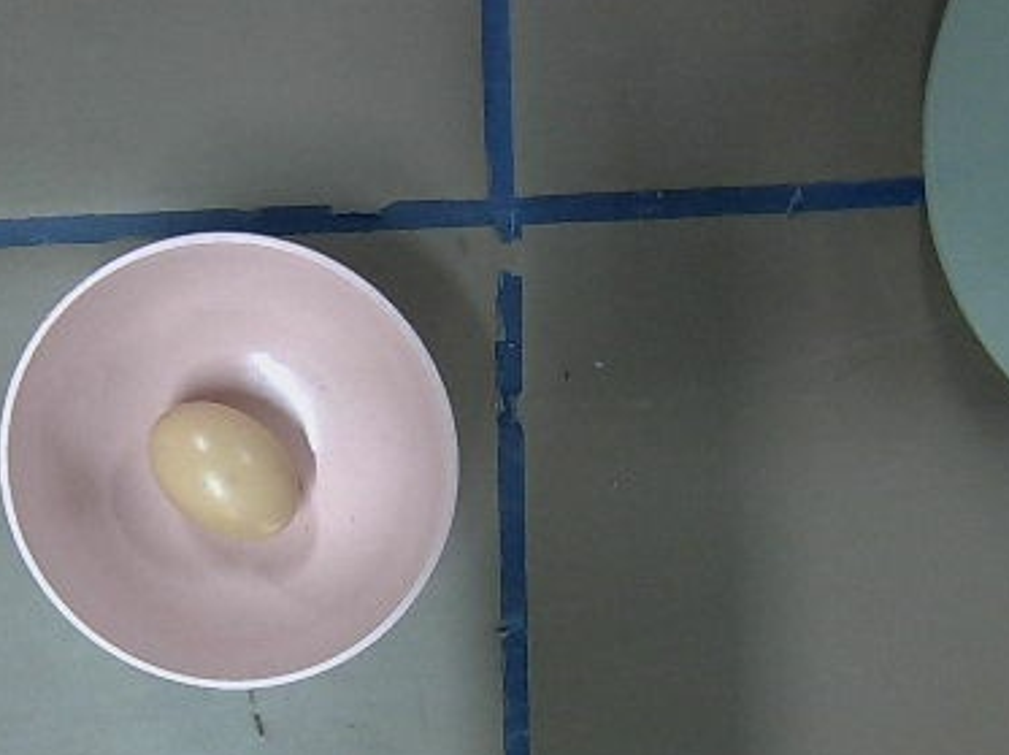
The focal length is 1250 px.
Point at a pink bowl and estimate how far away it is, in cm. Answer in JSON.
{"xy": [252, 323], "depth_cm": 45.0}
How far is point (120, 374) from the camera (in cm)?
45.1
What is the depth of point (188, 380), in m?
0.462
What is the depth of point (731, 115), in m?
0.446
